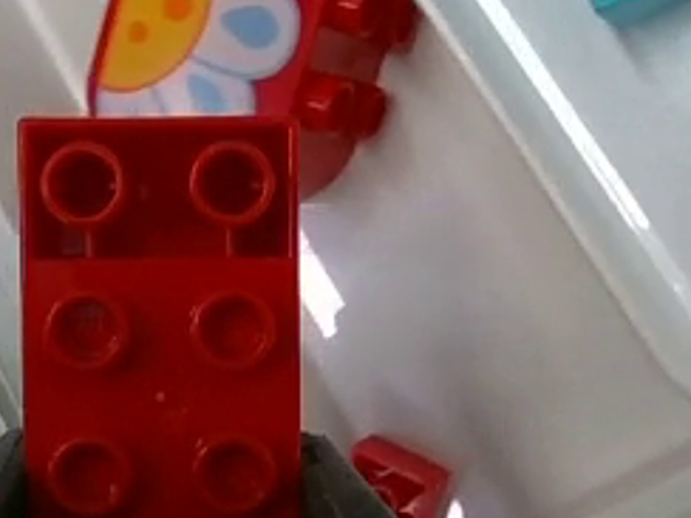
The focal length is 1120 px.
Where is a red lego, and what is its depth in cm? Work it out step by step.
Pixel: (160, 225)
Opposite edges: (23, 393), (298, 390)
Size in pixels = sqrt((298 - 23)**2 + (393 - 390)**2) = 275 px
Real size ~ 3.1 cm
Depth = focal length * real size / size in pixels = 1120 * 3.1 / 275 = 12.6 cm
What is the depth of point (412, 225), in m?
0.194
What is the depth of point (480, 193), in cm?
18.7
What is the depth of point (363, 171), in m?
0.197
